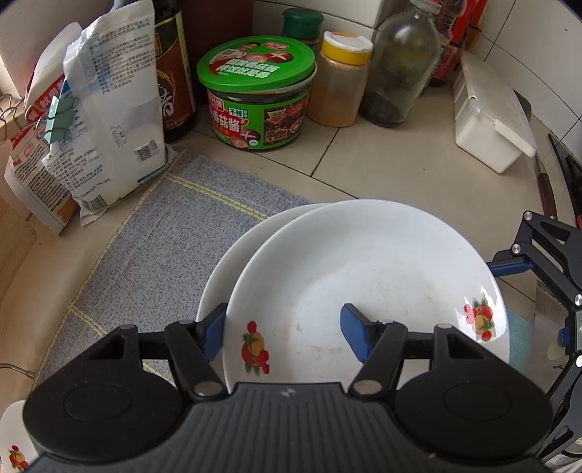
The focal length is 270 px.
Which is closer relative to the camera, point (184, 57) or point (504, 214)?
point (184, 57)

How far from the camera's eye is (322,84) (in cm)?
22.8

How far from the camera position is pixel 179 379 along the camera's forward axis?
64 millimetres

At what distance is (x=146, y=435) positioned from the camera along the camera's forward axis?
39mm

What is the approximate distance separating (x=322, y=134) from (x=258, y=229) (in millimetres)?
148

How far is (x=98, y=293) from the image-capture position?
17.3 cm

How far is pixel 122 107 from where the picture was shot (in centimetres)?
15.1

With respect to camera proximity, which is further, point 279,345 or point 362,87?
point 362,87

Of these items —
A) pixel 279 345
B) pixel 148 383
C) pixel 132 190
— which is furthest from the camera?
pixel 132 190

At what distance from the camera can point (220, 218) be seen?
0.208 metres

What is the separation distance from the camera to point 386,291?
0.159 m

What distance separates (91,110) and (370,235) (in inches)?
8.27

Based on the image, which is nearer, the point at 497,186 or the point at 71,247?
the point at 71,247

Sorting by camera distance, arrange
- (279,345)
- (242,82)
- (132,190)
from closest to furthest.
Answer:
1. (279,345)
2. (242,82)
3. (132,190)

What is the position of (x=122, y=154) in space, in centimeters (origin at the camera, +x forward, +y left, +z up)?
(17.3, 12.8, 7.0)

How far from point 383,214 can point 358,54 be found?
15.3 centimetres

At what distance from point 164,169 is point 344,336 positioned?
0.646 ft

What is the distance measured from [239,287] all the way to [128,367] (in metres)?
0.079

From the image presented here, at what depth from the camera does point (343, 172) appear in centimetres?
24.2

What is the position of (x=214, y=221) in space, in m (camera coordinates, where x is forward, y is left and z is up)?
(0.207, 0.057, 0.018)

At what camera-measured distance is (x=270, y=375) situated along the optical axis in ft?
0.442

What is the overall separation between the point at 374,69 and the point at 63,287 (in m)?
0.356

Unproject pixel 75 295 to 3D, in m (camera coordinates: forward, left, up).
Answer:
(0.169, 0.174, -0.042)
